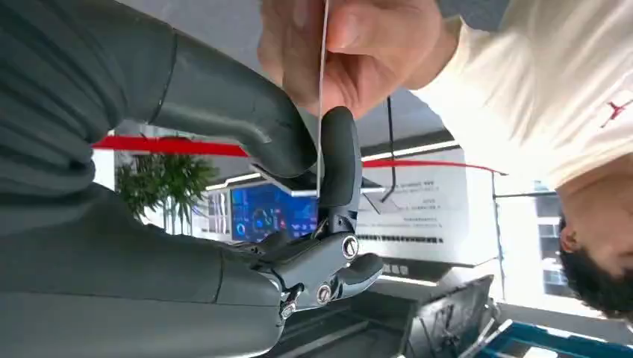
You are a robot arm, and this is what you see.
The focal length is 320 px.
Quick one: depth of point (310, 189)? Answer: Depth: 104.7 cm.
